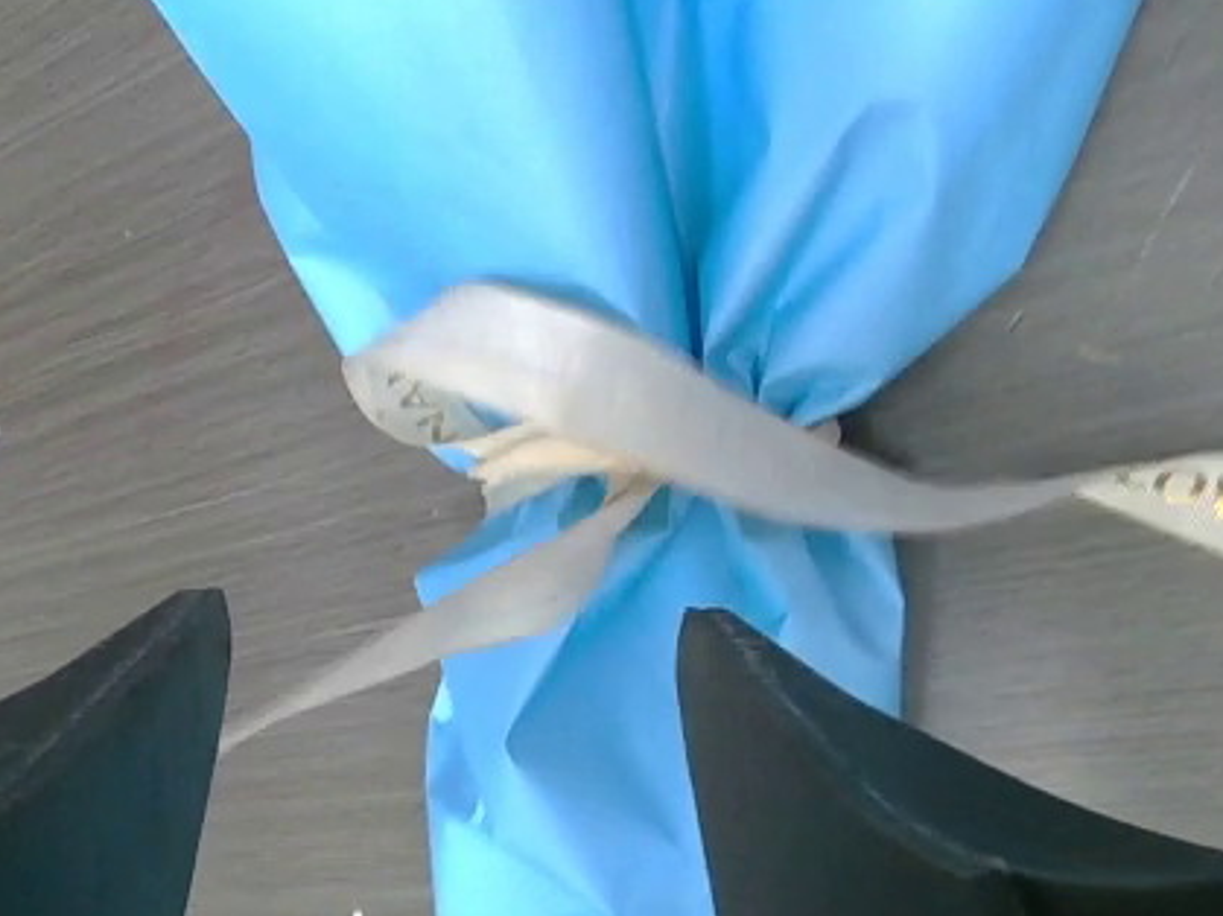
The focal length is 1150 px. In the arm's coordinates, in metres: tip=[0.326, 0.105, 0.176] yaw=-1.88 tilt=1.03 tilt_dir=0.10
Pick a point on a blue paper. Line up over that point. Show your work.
Blue paper: pixel (719, 71)
Where the gripper would land: (751, 592)
Gap right in the image ≈ -0.001 m
Gap up in the image ≈ 0.110 m
Image right, in the arm's axes = (cos(yaw), sin(yaw)) = (cos(-1.88), sin(-1.88)) = (-0.304, -0.953)
Image up, in the arm's axes = (-sin(yaw), cos(yaw)) = (0.953, -0.304)
Move = gap right × image right + gap up × image up = -0.001 × (-0.304, -0.953) + 0.110 × (0.953, -0.304) = (0.105, -0.032) m
Goal = tip + move = (0.326, 0.105) + (0.105, -0.032) = (0.431, 0.073) m
Length of the move = √(0.105² + (-0.032)²) = 0.110 m
Lined up already (within 0.02 m)? 0.110 ≥ 0.02, so no
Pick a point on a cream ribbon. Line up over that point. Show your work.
Cream ribbon: pixel (602, 401)
Where the gripper would land: (751, 592)
Gap right in the image ≈ -0.020 m
Gap up in the image ≈ 0.040 m
Image right, in the arm's axes = (cos(yaw), sin(yaw)) = (cos(-1.88), sin(-1.88)) = (-0.304, -0.953)
Image up, in the arm's axes = (-sin(yaw), cos(yaw)) = (0.953, -0.304)
Move = gap right × image right + gap up × image up = -0.020 × (-0.304, -0.953) + 0.040 × (0.953, -0.304) = (0.044, 0.007) m
Goal = tip + move = (0.326, 0.105) + (0.044, 0.007) = (0.370, 0.112) m
Length of the move = √(0.044² + 0.007²) = 0.045 m
Lined up already (within 0.02 m)? 0.045 ≥ 0.02, so no
